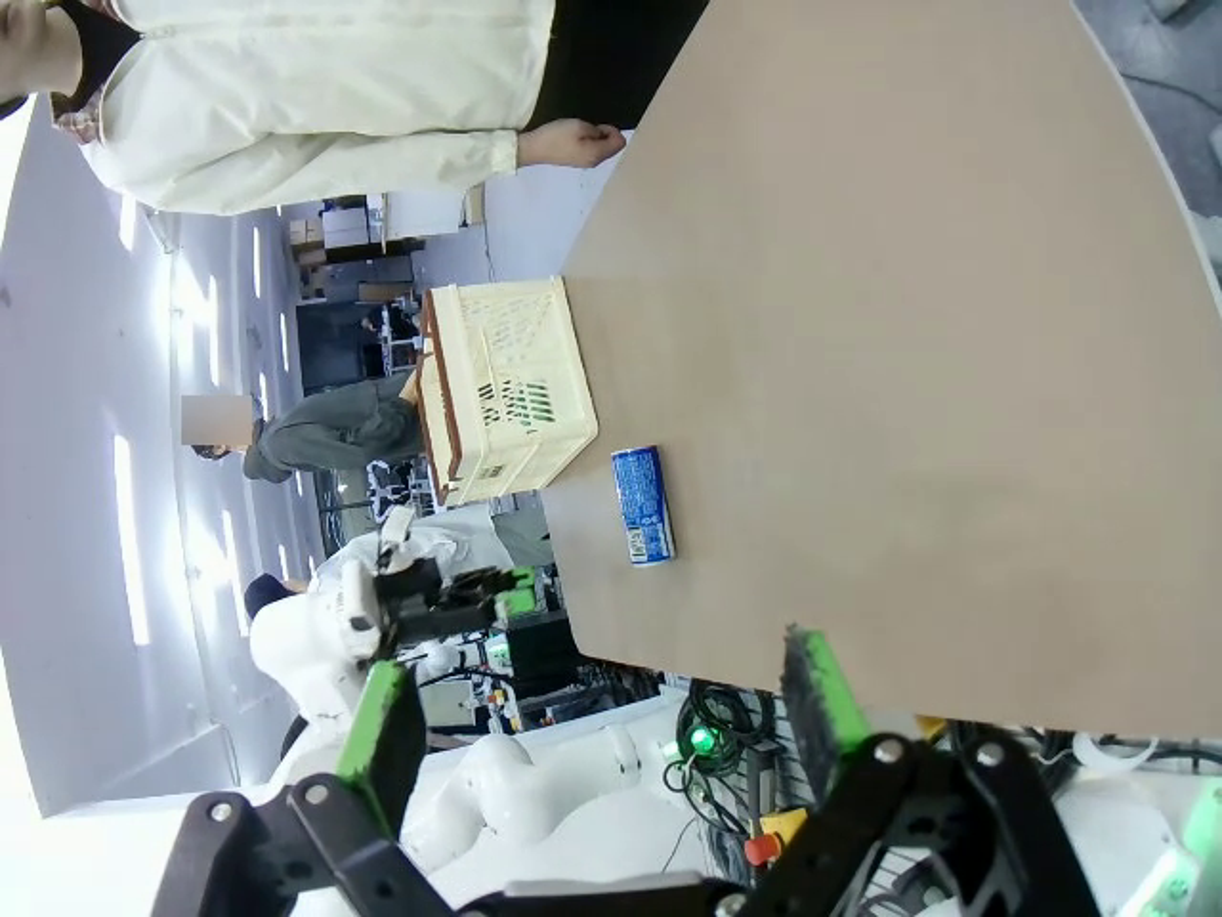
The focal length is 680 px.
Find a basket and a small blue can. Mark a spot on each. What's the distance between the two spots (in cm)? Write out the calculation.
Basket: at (506, 409), depth ≈ 91.6 cm
Small blue can: at (638, 467), depth ≈ 77.1 cm
Offset across the image ≈ 19.0 cm
Depth offset = 91.6 - 77.1 = 14.5 cm
Distance = sqrt(offset across the image^2 + depth offset^2) = sqrt(19.0^2 + 14.5^2) = 23.9 cm
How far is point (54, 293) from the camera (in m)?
2.183
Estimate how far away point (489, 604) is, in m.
0.712
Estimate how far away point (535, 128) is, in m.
0.811
